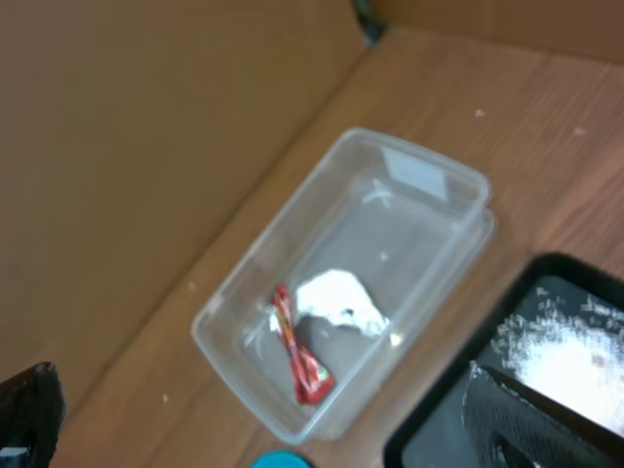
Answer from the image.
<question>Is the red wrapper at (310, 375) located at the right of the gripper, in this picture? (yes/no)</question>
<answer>yes</answer>
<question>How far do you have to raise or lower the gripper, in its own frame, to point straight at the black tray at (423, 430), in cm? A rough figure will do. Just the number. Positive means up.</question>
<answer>-29</answer>
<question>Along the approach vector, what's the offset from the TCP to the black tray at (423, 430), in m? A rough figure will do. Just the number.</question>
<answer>0.23</answer>
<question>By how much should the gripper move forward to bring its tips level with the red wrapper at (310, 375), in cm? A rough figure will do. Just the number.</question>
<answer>30</answer>
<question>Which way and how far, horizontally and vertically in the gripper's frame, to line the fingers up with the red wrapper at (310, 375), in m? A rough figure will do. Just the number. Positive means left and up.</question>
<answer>(-0.05, -0.28)</answer>
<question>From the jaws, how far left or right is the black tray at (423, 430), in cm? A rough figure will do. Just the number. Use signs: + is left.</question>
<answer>-16</answer>
